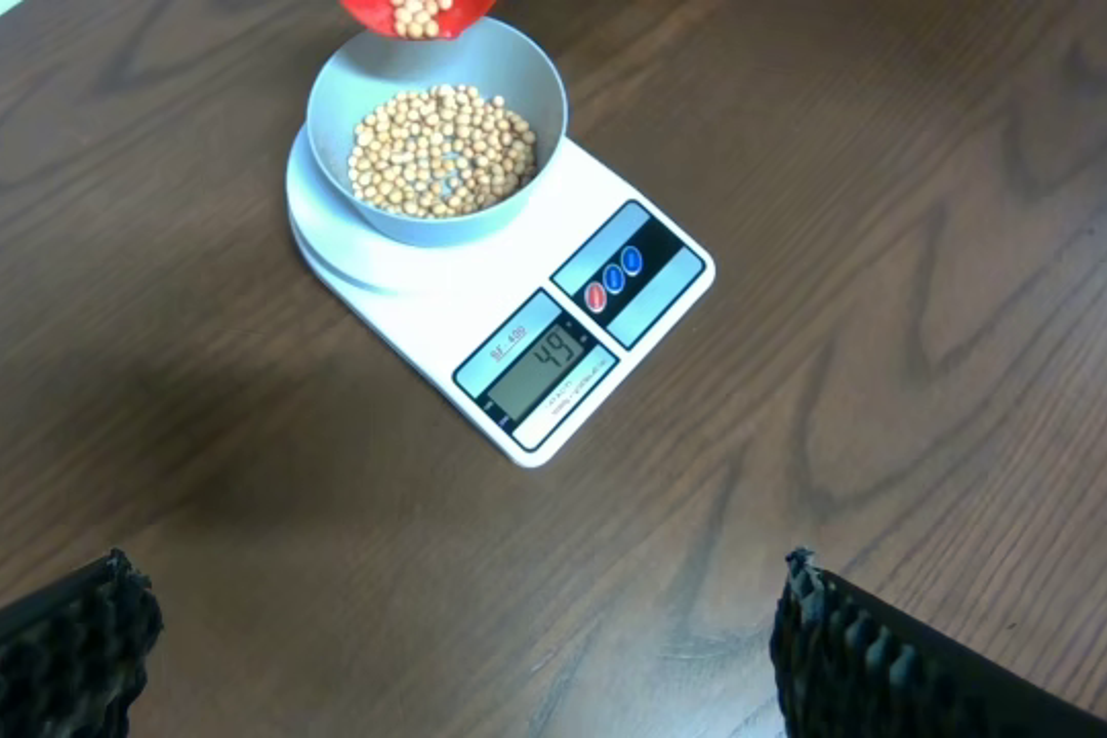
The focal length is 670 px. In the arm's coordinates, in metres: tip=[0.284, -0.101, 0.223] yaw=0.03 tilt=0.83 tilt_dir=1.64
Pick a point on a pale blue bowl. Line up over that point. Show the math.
Pale blue bowl: at (529, 87)
Going straight down, the gripper lands at: (481, 621)
Offset right in the picture ≈ 0.024 m
Offset up in the picture ≈ 0.248 m
Picture right, in the arm's axes = (cos(yaw), sin(yaw)) = (cos(0.03), sin(0.03)) = (1.000, 0.030)
Picture up, in the arm's axes = (-sin(yaw), cos(yaw)) = (-0.030, 1.000)
Move = offset right × picture right + offset up × picture up = 0.024 × (1.000, 0.030) + 0.248 × (-0.030, 1.000) = (0.017, 0.249) m
Goal = tip + move = (0.284, -0.101) + (0.017, 0.249) = (0.301, 0.148) m
Length of the move = √(0.017² + 0.249²) = 0.250 m
Lined up before moving (within 0.02 m)? 0.250 ≥ 0.02, so no
